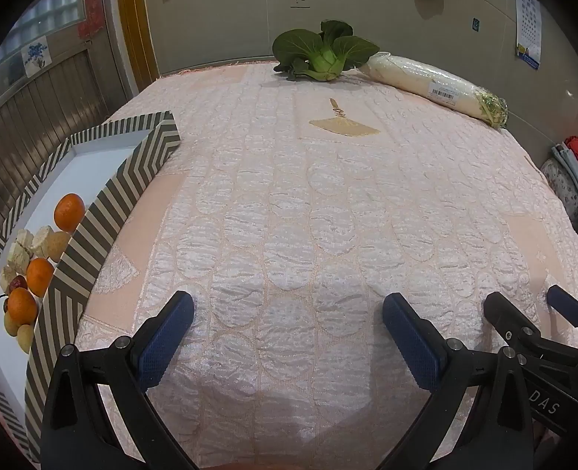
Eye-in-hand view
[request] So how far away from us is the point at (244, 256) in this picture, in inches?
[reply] 5.1 in
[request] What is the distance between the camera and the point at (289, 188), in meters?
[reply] 0.161 m
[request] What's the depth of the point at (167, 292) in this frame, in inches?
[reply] 4.5 in
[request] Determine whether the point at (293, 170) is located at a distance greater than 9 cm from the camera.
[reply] yes
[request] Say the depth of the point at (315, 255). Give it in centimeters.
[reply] 13.0 cm
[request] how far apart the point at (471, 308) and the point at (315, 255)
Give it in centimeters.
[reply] 11.0 cm
